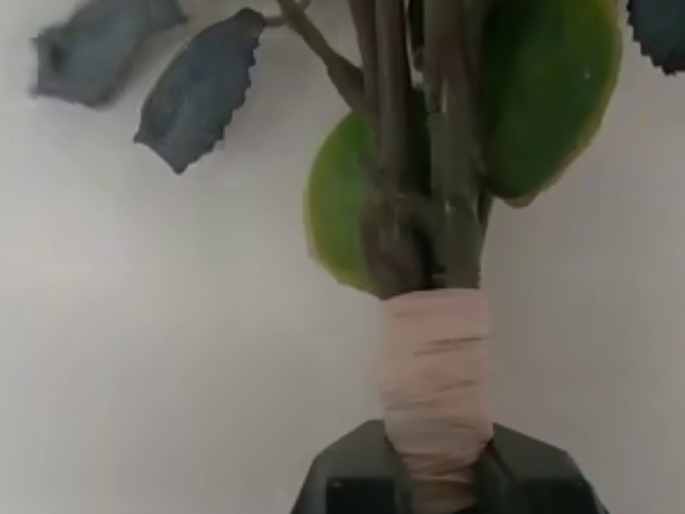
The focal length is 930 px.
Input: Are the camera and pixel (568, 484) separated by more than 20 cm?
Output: nope
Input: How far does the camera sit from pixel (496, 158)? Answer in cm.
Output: approx. 9.6 cm
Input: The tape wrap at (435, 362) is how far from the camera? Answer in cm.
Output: approx. 8.9 cm
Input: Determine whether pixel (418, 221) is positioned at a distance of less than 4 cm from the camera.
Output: nope
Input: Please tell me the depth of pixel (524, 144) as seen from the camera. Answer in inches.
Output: approx. 3.7 in
